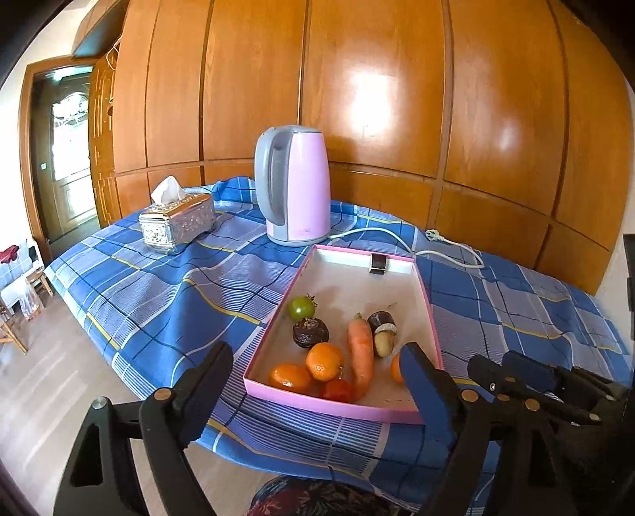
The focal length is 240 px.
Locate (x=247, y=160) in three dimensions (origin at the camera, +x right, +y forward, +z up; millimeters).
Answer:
(-211, 682, 362)

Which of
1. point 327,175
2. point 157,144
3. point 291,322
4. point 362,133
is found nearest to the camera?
point 291,322

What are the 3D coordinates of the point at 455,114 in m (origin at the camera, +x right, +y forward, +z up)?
(0.343, 0.426, 0.398)

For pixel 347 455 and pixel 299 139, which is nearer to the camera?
pixel 347 455

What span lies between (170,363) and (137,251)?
0.41 meters

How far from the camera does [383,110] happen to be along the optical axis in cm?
48.7

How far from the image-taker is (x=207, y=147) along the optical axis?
0.69m

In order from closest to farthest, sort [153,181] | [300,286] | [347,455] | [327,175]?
1. [347,455]
2. [300,286]
3. [327,175]
4. [153,181]

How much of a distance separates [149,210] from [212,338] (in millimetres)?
383

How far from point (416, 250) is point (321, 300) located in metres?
0.30

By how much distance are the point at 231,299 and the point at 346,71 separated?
0.61m

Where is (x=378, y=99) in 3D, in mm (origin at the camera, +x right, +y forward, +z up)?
(159, 475, 444)

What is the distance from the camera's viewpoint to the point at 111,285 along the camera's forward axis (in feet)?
1.14

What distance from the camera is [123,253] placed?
0.46 m

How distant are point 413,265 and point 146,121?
1150mm

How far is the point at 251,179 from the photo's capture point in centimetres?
70.0

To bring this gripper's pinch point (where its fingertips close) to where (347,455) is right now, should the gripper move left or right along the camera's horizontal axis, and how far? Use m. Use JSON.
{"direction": "right", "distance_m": 0.027}

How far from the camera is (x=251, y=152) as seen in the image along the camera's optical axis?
66.2 cm

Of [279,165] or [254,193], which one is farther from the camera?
[254,193]

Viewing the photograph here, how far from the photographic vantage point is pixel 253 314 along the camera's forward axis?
306 mm

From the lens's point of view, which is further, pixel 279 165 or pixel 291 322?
pixel 279 165

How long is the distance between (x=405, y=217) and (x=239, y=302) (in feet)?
1.60

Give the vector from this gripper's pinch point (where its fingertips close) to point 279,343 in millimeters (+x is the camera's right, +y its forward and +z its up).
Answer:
(-40, 134, -40)

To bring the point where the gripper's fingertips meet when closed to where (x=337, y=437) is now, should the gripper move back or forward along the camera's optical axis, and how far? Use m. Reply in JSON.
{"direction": "forward", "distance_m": 0.043}

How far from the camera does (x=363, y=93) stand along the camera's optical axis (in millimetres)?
479

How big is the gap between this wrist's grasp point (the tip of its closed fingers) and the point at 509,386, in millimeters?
113

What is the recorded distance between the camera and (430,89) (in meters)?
0.42
